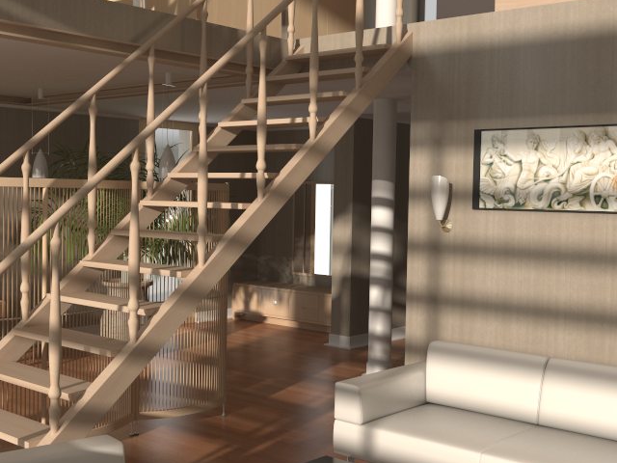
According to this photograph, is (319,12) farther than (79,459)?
Yes

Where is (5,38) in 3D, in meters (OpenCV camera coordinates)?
(-1.65, -1.05, 4.63)

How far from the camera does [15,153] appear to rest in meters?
4.47

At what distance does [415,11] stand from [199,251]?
10.3 meters

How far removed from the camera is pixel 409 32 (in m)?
5.56

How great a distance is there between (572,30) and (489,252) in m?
1.37

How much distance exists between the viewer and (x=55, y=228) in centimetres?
361

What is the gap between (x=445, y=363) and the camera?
193 inches

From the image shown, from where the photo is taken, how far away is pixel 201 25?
558 centimetres

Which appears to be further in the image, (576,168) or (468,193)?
(468,193)

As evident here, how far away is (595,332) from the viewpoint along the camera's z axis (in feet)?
15.8

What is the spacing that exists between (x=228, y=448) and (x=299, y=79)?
2436 millimetres

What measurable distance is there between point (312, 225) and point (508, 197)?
5484 millimetres

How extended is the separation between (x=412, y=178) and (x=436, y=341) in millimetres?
1138

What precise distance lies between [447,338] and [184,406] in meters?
2.08

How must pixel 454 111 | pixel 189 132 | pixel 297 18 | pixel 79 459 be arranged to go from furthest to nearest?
pixel 189 132, pixel 297 18, pixel 454 111, pixel 79 459

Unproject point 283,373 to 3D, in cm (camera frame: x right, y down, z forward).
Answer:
(-22, 125, 750)

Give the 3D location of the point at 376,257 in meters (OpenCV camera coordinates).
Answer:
(0.58, 0.22, 7.34)

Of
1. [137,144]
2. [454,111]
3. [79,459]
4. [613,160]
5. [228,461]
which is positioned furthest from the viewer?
[454,111]

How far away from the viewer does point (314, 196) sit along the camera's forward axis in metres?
10.5

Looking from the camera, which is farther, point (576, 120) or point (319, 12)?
point (319, 12)

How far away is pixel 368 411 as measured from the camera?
14.9ft

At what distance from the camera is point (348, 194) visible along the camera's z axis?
878cm
